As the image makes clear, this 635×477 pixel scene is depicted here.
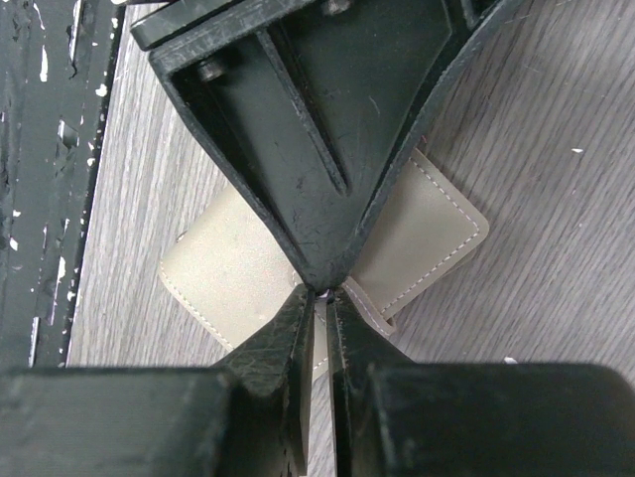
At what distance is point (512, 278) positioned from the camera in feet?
0.501

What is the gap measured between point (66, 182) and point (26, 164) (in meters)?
0.022

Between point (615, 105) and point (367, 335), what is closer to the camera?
point (367, 335)

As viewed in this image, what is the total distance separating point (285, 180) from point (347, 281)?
0.046m

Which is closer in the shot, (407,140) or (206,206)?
(407,140)

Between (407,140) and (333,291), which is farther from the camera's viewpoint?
(333,291)

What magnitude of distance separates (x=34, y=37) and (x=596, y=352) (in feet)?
0.833

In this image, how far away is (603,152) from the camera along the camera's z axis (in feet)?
0.443

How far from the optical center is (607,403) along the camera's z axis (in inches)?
1.25

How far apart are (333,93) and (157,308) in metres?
0.143

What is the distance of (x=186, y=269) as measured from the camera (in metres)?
0.167

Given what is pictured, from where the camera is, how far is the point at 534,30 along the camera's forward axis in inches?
5.20

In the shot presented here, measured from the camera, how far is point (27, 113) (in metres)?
0.192

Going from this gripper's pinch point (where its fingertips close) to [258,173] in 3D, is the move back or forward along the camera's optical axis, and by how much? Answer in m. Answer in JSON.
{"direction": "back", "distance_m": 0.037}

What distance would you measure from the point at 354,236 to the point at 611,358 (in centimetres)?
10.8

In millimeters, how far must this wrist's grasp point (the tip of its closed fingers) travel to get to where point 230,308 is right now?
37

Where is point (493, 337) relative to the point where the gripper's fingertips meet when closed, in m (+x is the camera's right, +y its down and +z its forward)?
(0.066, 0.017, 0.011)

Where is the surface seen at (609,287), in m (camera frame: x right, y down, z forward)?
(0.101, 0.017, 0.144)

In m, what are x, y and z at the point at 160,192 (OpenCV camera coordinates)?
(-0.067, -0.020, 0.184)

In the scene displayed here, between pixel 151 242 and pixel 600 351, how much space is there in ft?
0.607

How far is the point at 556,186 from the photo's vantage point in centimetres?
14.1

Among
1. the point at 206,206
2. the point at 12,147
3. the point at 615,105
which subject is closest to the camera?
the point at 615,105

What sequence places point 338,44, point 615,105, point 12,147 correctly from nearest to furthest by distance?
point 338,44
point 615,105
point 12,147

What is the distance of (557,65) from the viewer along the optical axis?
13.3cm

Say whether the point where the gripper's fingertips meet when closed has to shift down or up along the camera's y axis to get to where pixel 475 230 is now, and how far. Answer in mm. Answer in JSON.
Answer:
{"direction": "up", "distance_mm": 23}

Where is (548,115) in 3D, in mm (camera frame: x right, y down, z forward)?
(75, -40, 137)

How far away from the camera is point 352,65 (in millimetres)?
98
